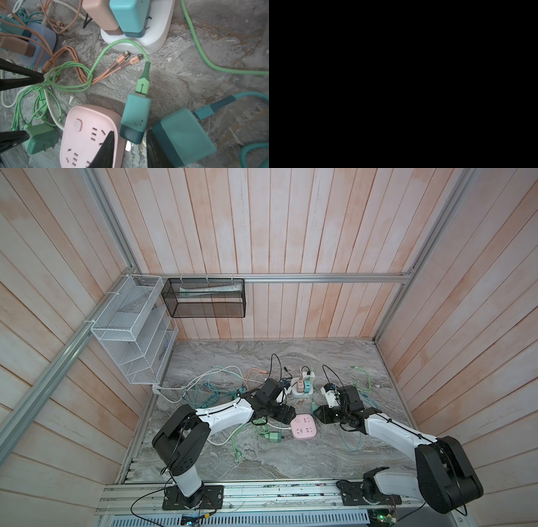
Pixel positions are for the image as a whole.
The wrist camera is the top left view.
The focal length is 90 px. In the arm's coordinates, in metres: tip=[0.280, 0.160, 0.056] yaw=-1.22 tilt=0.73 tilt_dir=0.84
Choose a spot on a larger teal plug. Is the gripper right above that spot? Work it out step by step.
Larger teal plug: pixel (183, 138)
Going straight down, the gripper lands at: (128, 134)
Gap right in the picture ~ 0.052 m
Gap up in the picture ~ -0.002 m
Picture right, in the arm's axes = (cos(yaw), sin(yaw)) = (cos(-1.22), sin(-1.22)) = (0.344, -0.939)
Picture up, in the arm's axes = (-sin(yaw), cos(yaw)) = (0.939, 0.344)
Move = gap right * picture right + gap up * picture up = 0.052 * (0.344, -0.939) + (-0.002) * (0.939, 0.344) = (0.016, -0.050) m
Goal = tip + move = (0.280, 0.160) + (0.016, -0.050) = (0.296, 0.110) m
Length of the move = sqrt(0.016**2 + (-0.050)**2) = 0.052 m
Lined up (within 0.02 m)? 0.052 >= 0.02, so no
